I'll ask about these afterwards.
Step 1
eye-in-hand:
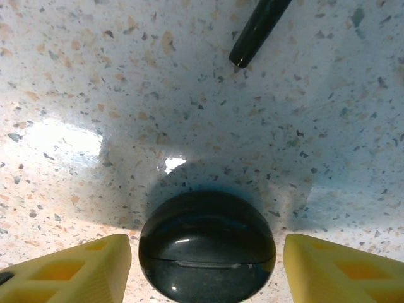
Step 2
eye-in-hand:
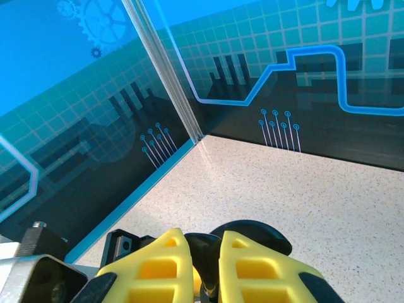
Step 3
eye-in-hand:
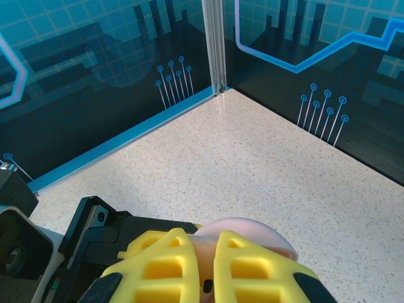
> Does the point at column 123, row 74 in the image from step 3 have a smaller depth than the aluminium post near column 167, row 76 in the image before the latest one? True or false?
True
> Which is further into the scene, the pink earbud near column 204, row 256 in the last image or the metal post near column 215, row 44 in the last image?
metal post
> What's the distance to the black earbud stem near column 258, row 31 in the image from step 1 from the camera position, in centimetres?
5.9
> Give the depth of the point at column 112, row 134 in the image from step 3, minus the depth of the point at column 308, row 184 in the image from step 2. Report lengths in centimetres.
13.4
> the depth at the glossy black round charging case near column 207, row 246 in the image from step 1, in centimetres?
7.7
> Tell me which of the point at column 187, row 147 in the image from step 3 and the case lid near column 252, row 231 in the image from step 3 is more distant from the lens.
point at column 187, row 147 in the image from step 3
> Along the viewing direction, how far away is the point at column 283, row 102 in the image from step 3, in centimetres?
68.2
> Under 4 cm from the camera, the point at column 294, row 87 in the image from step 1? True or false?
False
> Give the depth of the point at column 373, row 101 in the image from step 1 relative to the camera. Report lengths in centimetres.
7.5
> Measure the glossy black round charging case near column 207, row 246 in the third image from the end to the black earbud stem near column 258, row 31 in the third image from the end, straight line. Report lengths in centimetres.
6.2
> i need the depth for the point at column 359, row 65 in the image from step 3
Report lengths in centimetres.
46.5
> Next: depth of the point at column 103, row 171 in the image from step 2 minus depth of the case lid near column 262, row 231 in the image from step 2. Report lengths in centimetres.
67.5
